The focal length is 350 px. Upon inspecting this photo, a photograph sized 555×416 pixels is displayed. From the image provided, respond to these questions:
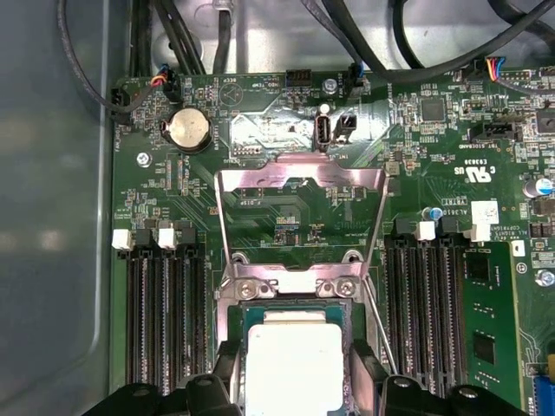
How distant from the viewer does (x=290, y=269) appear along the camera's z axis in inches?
6.54

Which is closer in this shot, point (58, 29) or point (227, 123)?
point (58, 29)

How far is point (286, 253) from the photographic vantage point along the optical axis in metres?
0.168

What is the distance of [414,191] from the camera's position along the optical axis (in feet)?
0.557

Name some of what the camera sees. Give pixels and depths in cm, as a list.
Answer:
- thin lever rod (378, 321): 16.2 cm
- cpu cover (251, 178): 16.5 cm

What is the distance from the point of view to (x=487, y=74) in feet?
0.538

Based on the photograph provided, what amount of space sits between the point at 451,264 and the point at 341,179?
0.065 meters

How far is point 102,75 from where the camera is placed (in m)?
0.167

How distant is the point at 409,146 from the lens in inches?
6.77

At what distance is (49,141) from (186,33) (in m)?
0.099

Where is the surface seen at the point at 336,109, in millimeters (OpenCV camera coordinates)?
(31, -52, 174)

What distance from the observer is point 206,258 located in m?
0.167

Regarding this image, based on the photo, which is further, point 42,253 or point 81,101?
point 81,101

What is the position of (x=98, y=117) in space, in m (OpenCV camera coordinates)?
(-0.086, -0.046, 0.166)

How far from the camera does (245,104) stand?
0.175 meters

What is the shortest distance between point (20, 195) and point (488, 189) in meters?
0.200

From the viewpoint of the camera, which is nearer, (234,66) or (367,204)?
(367,204)

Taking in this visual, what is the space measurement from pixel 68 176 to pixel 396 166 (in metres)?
0.148
